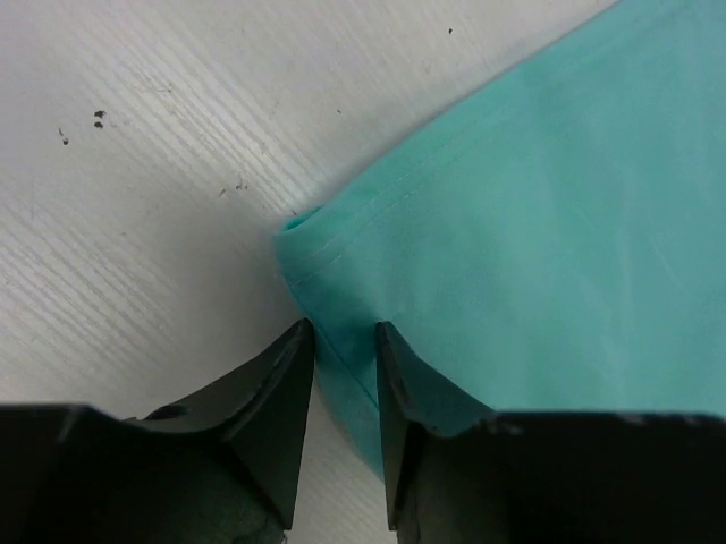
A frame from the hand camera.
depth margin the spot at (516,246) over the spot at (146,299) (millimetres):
39
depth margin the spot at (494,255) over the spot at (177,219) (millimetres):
36
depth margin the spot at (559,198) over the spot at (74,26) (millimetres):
58
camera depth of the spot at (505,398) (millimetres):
182
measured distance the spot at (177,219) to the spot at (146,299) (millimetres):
26
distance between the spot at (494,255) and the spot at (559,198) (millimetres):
37
